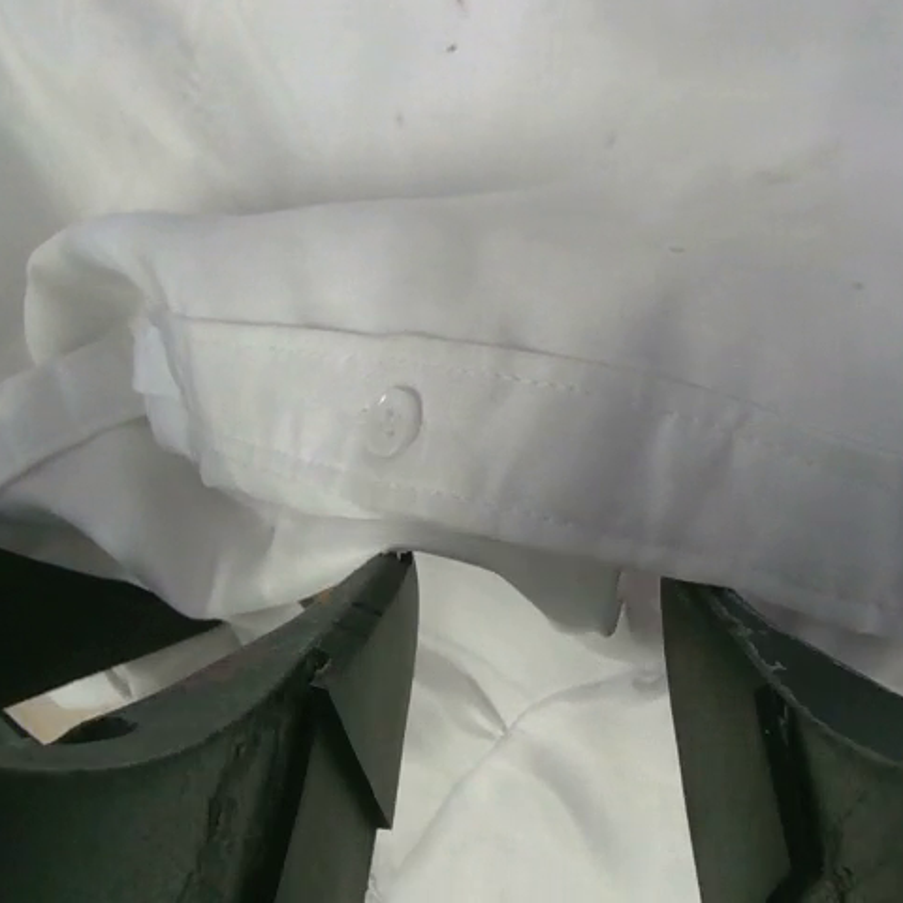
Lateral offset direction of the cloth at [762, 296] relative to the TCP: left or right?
Right

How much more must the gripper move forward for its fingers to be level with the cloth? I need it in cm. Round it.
3 centimetres

